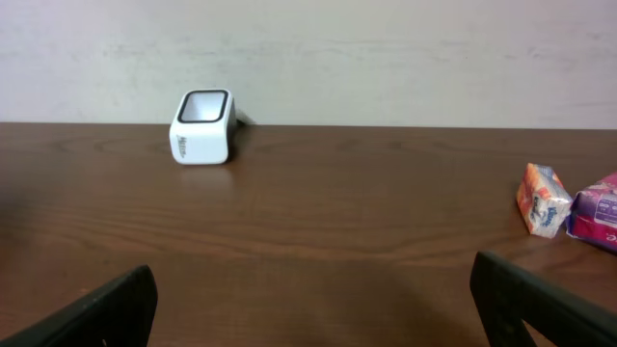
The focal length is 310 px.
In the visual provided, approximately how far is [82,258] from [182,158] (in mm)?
195

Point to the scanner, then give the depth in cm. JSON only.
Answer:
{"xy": [203, 127], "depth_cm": 46.2}

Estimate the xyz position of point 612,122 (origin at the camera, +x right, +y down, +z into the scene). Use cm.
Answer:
(55.9, -9.0, 56.5)

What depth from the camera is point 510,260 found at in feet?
1.02

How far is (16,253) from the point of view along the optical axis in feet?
1.10

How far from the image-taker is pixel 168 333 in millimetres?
256

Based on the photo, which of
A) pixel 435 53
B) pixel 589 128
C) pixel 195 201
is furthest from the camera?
pixel 589 128

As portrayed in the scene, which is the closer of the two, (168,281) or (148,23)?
(168,281)

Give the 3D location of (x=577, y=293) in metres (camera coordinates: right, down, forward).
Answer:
(0.244, 0.109, 0.277)

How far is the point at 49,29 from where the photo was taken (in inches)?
22.19

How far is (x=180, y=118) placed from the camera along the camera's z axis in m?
0.48

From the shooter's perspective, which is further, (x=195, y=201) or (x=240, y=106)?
(x=240, y=106)

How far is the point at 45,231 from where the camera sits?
1.200ft

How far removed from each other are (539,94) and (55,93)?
0.93 m

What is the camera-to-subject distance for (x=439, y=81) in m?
0.55

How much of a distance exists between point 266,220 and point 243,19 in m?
0.35

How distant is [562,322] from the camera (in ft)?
0.20

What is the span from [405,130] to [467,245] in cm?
30.0

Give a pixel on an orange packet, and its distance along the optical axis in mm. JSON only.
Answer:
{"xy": [542, 199], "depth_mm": 320}
